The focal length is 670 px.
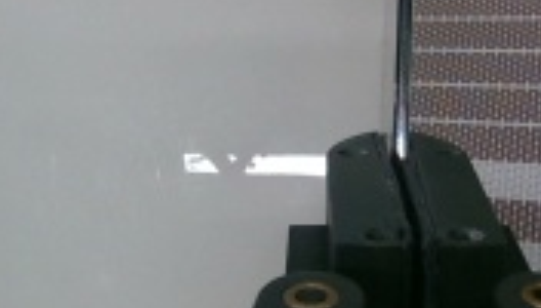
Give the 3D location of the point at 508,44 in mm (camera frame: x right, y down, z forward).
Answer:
(70, -32, 190)

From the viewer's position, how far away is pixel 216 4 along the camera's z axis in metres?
0.148

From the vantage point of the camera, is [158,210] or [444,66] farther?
[444,66]

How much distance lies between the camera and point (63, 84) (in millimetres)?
163

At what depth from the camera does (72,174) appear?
0.158 metres

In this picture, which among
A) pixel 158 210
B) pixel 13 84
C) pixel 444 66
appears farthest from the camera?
pixel 444 66

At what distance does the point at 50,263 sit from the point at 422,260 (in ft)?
0.346

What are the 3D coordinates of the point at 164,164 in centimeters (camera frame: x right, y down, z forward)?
(-2.3, 0.2, 14.8)

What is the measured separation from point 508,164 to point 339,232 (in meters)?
0.106

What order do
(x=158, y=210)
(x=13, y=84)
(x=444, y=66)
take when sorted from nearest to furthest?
(x=158, y=210)
(x=13, y=84)
(x=444, y=66)

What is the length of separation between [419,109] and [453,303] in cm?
11.9

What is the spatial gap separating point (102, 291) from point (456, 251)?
9.9 cm

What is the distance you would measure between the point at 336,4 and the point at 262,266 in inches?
2.22

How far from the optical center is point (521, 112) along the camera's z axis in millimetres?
177

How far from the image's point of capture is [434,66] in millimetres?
194

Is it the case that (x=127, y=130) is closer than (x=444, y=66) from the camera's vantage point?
Yes

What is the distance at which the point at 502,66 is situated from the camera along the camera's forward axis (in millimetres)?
186

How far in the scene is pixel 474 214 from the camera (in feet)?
0.267

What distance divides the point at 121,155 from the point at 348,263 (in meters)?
0.087

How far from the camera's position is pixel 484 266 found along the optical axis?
75 millimetres

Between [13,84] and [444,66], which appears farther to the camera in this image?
[444,66]

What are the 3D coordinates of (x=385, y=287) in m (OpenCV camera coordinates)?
(0.014, 0.016, 0.078)

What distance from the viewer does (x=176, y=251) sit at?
0.484ft
